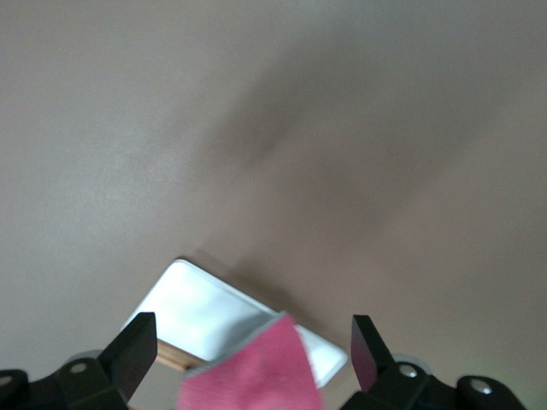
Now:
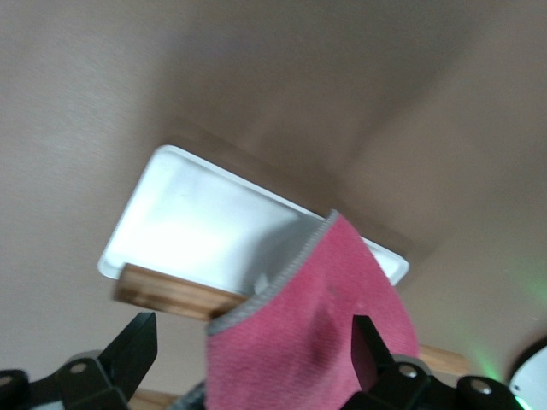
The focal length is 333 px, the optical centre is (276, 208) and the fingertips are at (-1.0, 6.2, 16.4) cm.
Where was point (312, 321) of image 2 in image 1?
[244, 382]
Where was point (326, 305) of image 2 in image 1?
[257, 374]
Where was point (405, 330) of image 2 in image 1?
[313, 400]
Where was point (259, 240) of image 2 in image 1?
[232, 326]
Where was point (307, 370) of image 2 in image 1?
out of view
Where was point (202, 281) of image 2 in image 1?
[187, 349]
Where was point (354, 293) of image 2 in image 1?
[280, 370]
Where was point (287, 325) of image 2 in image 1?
[227, 381]
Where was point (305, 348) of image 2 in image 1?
[236, 398]
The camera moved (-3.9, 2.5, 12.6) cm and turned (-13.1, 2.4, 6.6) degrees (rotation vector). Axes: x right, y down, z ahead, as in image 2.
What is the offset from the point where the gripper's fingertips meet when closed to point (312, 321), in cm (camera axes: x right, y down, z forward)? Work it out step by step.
Same point in image 1: (244, 382)
Lens distortion: small
Without the rotation = (244, 382) rotated by (13.1, -2.4, -6.6) degrees = (248, 298)
Parallax in x = 248 − 312 = -64 px
Pixels from centre = 248 − 276 = -28 px
Depth = (focal length × move right − pixels from centre × move ahead) ÷ parallax = (333 × (-3.9) − (-28) × 12.6) ÷ (-64) = (-1298.7 − (-352.8)) ÷ (-64) = -945.9 ÷ (-64) = 14.8 cm
Right of the camera = (x − centre x) × depth ÷ focal length = (312 − 276) × 14.8 ÷ 333 = 1.6 cm
Down from the camera = (y − centre y) × depth ÷ focal length = (321 − 208) × 14.8 ÷ 333 = 5.0 cm
From the fingertips = (right, down, depth) − fingertips = (1.6, 5.0, 14.8) − (-1.0, 6.2, 16.4) = (2.6, -1.2, -1.6) cm
Would closing now pinch that exact spot? maybe
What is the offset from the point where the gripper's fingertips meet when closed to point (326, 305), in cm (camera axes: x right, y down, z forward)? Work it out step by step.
Same point in image 1: (257, 374)
Lens distortion: small
Without the rotation = (257, 374) rotated by (13.1, -2.4, -6.6) degrees = (259, 289)
Parallax in x = 259 − 326 = -67 px
Pixels from centre = 259 − 276 = -17 px
Depth = (focal length × move right − pixels from centre × move ahead) ÷ parallax = (333 × (-3.9) − (-17) × 12.6) ÷ (-67) = (-1298.7 − (-214.2)) ÷ (-67) = -1084.5 ÷ (-67) = 16.2 cm
Right of the camera = (x − centre x) × depth ÷ focal length = (326 − 276) × 16.2 ÷ 333 = 2.4 cm
Down from the camera = (y − centre y) × depth ÷ focal length = (305 − 208) × 16.2 ÷ 333 = 4.7 cm
From the fingertips = (right, down, depth) − fingertips = (2.4, 4.7, 16.2) − (-1.0, 6.2, 16.4) = (3.4, -1.5, -0.2) cm
Would closing now pinch that exact spot? maybe
